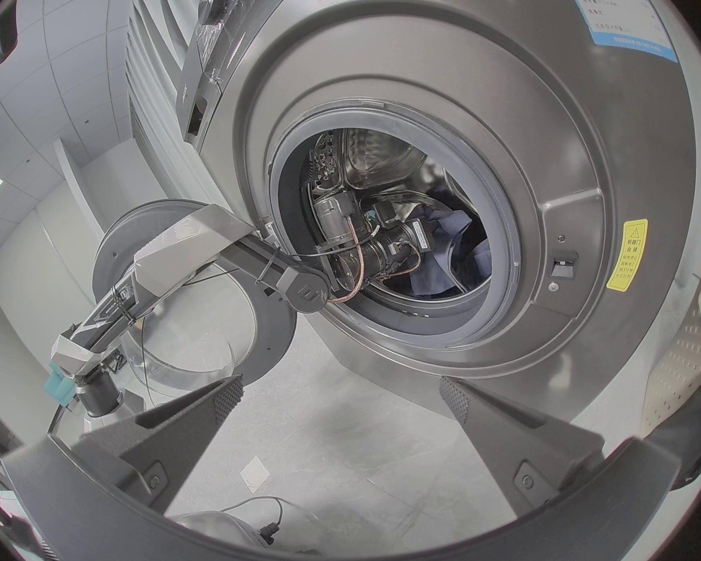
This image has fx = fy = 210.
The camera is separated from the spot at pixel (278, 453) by 50.6 centimeters.
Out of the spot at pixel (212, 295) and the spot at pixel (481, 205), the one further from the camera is the spot at pixel (212, 295).
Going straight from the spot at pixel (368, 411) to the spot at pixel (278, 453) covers 30.4 centimeters.
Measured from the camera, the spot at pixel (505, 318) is 17.9 centimeters away.
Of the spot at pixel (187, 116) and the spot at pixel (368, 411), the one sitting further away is the spot at pixel (368, 411).
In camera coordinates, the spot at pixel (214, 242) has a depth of 20.3 centimeters.
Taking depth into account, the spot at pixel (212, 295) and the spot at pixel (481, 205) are 39.9 centimeters apart.
